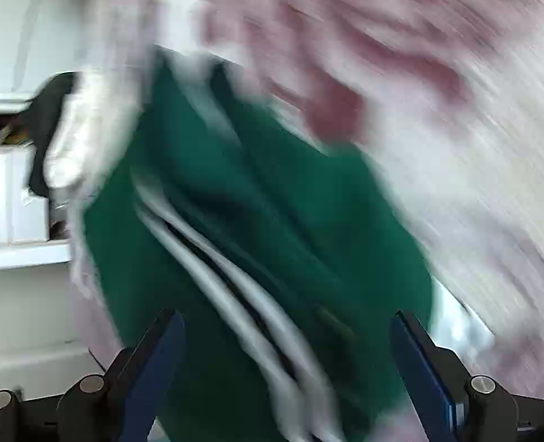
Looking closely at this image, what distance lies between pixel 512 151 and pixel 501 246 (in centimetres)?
5.5

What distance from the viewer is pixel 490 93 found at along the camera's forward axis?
16.2 centimetres

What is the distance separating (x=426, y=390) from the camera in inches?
3.15

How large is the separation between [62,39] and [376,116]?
1860 millimetres

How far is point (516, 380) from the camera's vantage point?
6.11 inches

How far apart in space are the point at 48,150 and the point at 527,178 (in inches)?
39.24

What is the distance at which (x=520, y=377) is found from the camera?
0.154m

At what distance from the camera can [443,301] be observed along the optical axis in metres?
0.188

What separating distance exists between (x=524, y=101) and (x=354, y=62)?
0.405ft

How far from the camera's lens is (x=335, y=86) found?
0.240 metres

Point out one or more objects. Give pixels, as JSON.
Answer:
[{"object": "green garment", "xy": [266, 236]}]

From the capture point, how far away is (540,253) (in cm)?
14.9

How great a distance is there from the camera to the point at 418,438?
0.195 metres

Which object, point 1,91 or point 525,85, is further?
point 1,91

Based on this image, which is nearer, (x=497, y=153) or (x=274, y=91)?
(x=497, y=153)

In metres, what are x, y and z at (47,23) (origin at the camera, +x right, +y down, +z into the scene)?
(-1.183, -1.026, 1.288)

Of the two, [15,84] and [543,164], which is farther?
[15,84]

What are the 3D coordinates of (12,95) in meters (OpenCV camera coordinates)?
(-1.272, -0.608, 1.238)
